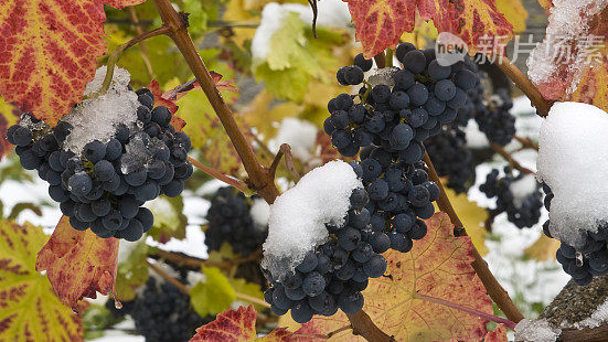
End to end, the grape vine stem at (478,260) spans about 0.104 m.
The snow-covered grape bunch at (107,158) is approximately 0.084 m in width.
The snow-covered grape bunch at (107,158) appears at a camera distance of 0.530 m.
